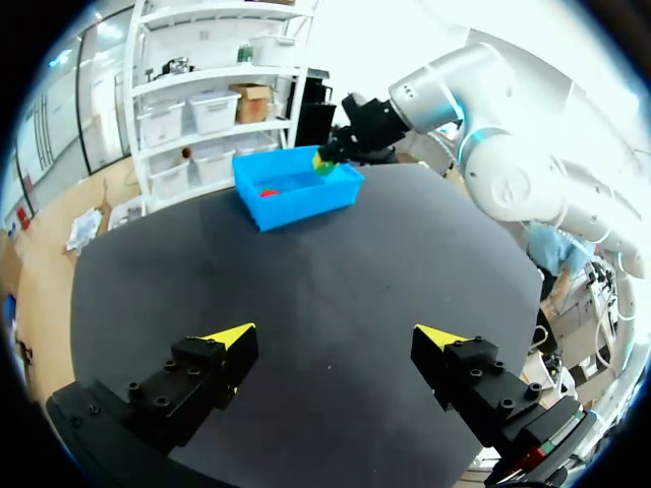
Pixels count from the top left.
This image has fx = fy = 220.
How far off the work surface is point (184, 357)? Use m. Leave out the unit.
0.181
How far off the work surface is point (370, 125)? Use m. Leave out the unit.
0.195
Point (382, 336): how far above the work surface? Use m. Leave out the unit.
0.000
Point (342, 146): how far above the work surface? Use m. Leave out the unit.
0.146
